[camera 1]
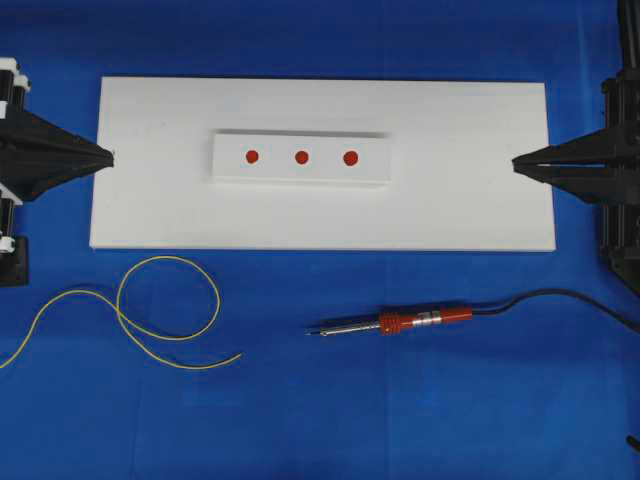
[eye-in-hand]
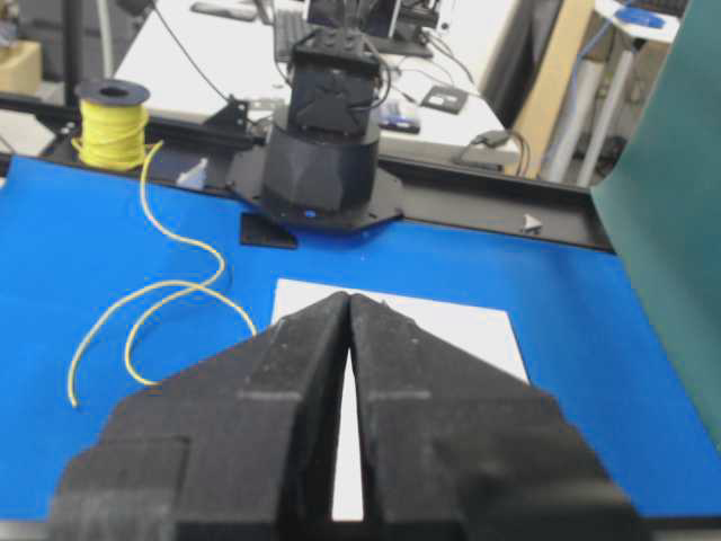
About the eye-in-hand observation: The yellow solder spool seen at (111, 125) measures 6.6 centimeters across.
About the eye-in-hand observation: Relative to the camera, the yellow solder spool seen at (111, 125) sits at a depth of 79.4 centimeters.
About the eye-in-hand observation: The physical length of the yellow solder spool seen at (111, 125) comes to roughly 10.3 centimeters.
